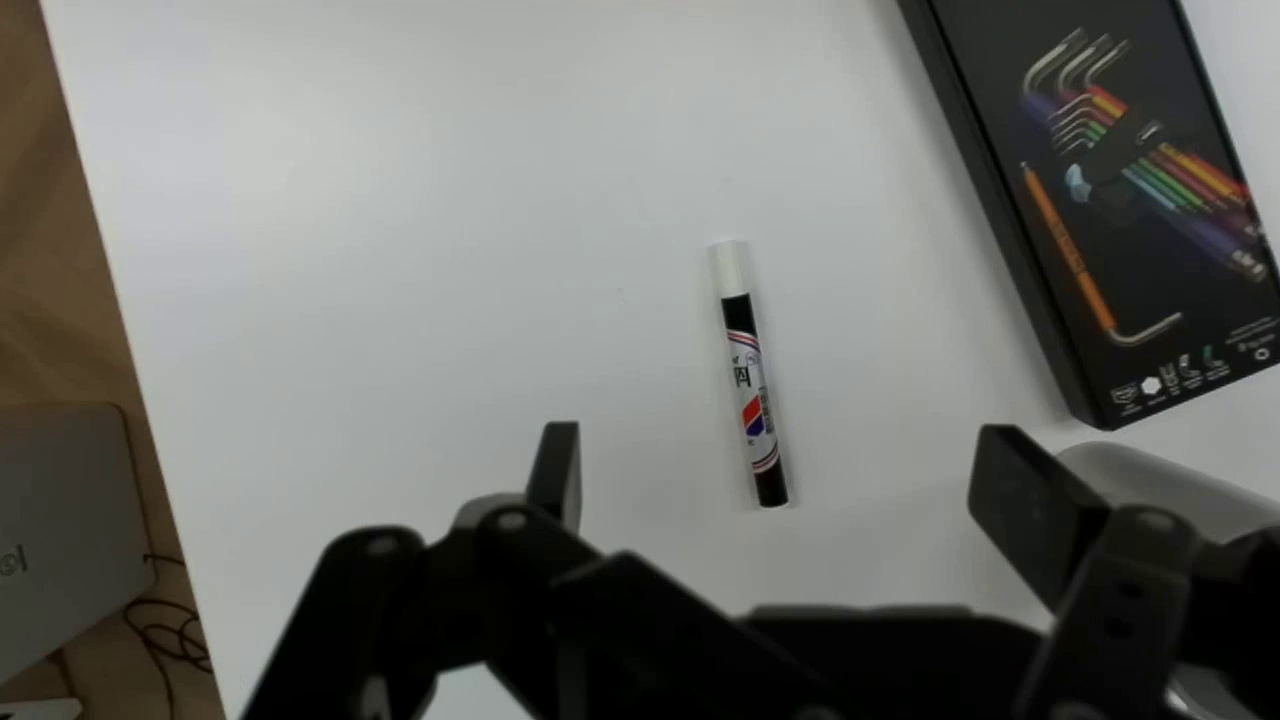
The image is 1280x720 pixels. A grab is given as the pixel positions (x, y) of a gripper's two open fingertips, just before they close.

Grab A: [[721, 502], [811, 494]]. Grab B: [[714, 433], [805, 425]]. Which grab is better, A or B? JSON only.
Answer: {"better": "B", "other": "off_balance"}

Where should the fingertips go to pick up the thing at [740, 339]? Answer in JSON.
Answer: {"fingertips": [[716, 383], [785, 369]]}

